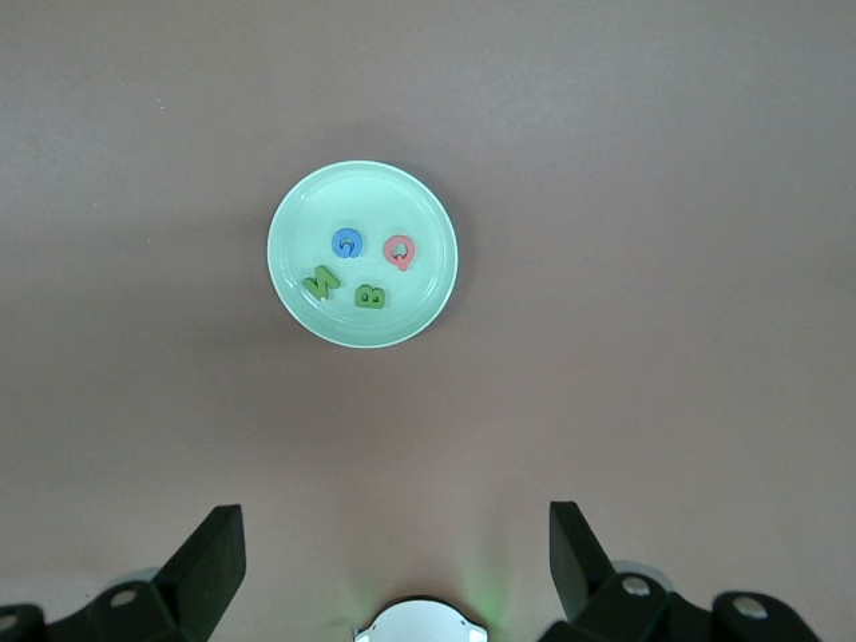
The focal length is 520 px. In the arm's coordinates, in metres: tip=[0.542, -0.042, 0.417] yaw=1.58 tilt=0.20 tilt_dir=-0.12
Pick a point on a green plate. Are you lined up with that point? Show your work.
Green plate: at (369, 288)
Where the gripper would land: (426, 259)
Error right in the image ≈ -0.062 m
Error up in the image ≈ -0.031 m
Image right, in the arm's axes = (cos(yaw), sin(yaw)) = (cos(1.58), sin(1.58)) = (-0.009, 1.000)
Image up, in the arm's axes = (-sin(yaw), cos(yaw)) = (-1.000, -0.009)
Move = error right · image right + error up · image up = -0.062 · (-0.009, 1.000) + (-0.031) · (-1.000, -0.009) = (0.032, -0.062) m
Goal = tip + move = (0.542, -0.042) + (0.032, -0.062) = (0.574, -0.104) m
Distance to move = √(0.032² + (-0.062)²) = 0.070 m
Lined up (within 0.02 m)? 0.070 ≥ 0.02, so no
